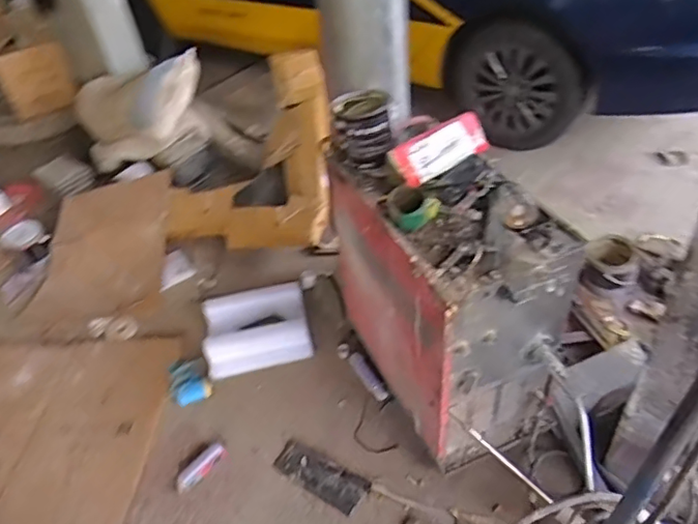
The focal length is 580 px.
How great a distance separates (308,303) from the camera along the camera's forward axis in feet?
6.590

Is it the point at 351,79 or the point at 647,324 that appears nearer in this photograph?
the point at 351,79

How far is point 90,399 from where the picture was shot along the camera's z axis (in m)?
1.803

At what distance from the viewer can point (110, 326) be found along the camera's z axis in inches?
84.95

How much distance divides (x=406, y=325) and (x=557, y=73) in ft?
5.260

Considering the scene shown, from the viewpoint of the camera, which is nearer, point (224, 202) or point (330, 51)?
point (330, 51)

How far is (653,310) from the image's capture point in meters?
1.923

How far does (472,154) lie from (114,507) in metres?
1.357

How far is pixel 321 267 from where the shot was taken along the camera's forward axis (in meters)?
2.304

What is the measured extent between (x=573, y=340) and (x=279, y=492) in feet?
3.407

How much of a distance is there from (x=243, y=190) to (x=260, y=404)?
0.977 m

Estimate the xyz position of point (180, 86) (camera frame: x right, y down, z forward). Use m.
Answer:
(-0.730, -0.761, 2.516)

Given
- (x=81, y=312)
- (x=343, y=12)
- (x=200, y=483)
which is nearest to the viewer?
(x=343, y=12)

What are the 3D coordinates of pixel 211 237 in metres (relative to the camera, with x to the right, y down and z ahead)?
(-0.563, -0.100, 2.380)

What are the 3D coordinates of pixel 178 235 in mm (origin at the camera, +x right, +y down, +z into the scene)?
(-698, -108, 2377)

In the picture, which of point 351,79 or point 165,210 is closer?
point 351,79

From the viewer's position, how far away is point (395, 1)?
1.414m

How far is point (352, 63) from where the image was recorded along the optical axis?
1487mm

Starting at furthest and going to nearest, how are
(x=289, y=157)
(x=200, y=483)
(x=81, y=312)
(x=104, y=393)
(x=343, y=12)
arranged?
(x=289, y=157)
(x=81, y=312)
(x=104, y=393)
(x=200, y=483)
(x=343, y=12)

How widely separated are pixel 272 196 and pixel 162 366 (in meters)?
0.859

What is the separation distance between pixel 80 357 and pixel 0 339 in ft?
1.260

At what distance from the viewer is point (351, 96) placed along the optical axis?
1.444 meters

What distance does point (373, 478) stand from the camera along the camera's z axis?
1.609 m
